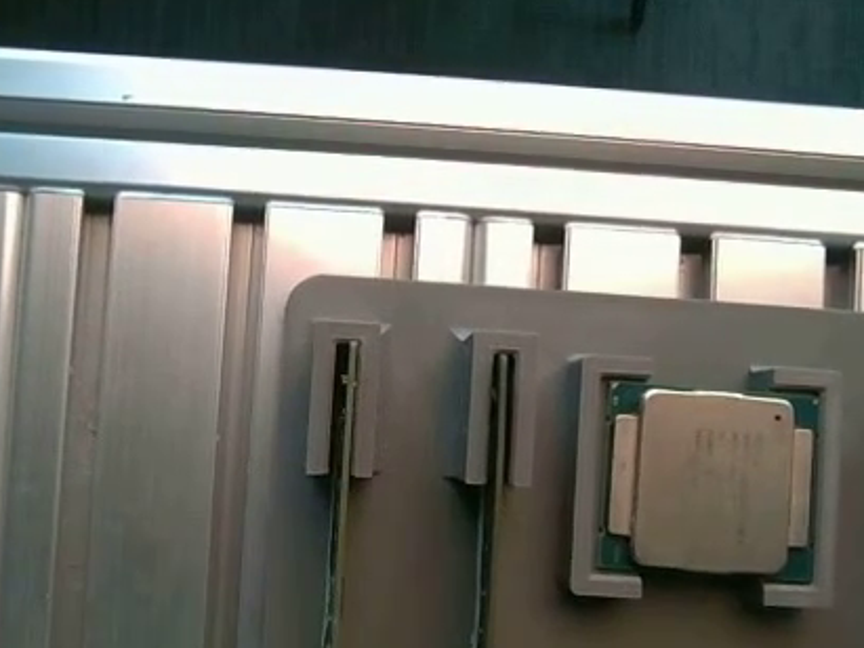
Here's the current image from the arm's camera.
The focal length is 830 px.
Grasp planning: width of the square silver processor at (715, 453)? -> I'd say 3.8 cm.
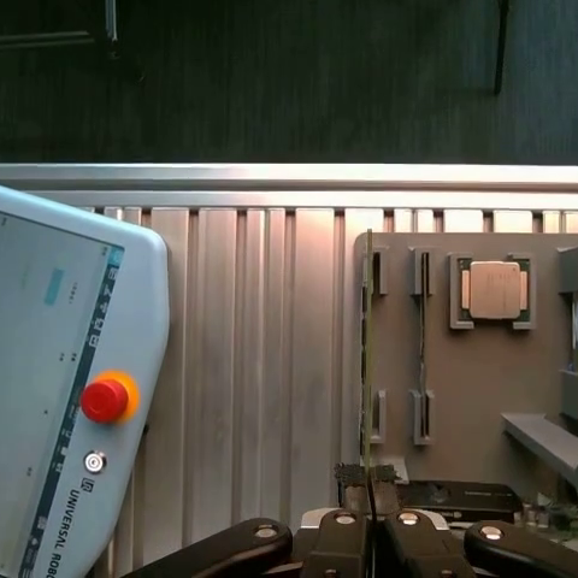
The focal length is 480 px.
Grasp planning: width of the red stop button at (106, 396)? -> I'd say 3.0 cm.
